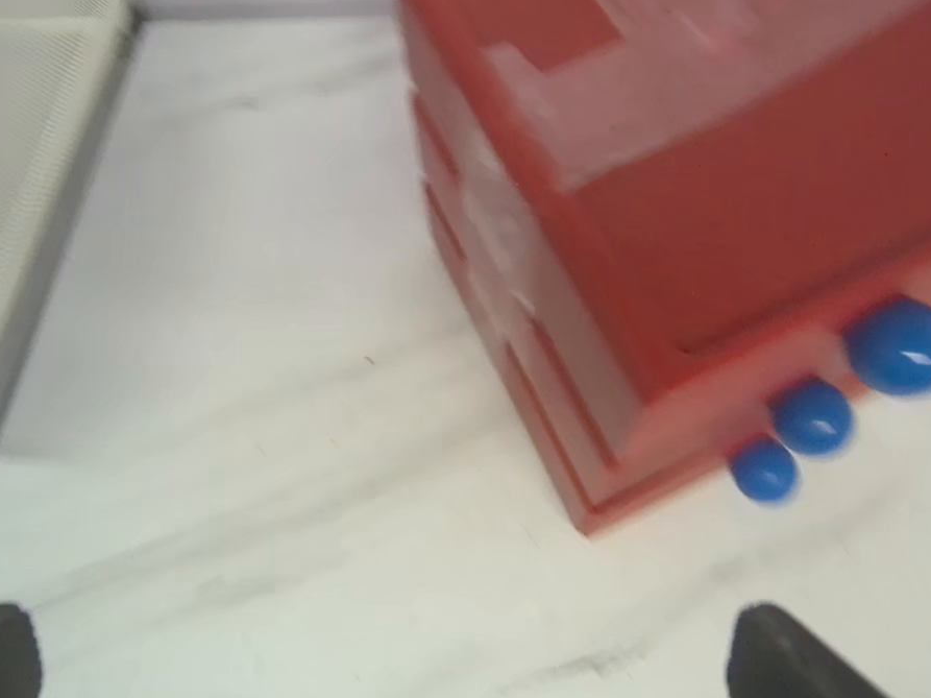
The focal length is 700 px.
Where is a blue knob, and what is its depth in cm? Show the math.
Location: (899, 341)
Opposite edges: (877, 310), (929, 391)
Apparent size = √((929 - 877)² + (391 - 310)²) = 96 px
Physical size ≈ 2.8 cm
Depth = focal length × physical size / apparent size = 700 × 2.8 / 96 = 20.4 cm
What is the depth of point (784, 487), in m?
0.34
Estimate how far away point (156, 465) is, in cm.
44.0
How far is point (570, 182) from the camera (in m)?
0.23
